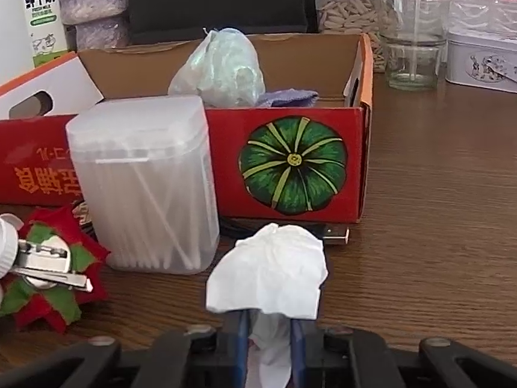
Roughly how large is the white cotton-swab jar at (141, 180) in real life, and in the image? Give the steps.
Real size: about 8.8 cm
Endpoints: (133, 99), (152, 271)
Size in the image = sqrt((152 - 133)^2 + (271 - 99)^2) = 173 px
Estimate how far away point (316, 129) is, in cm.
23.0
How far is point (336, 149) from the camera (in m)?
0.234
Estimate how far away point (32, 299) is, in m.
0.190
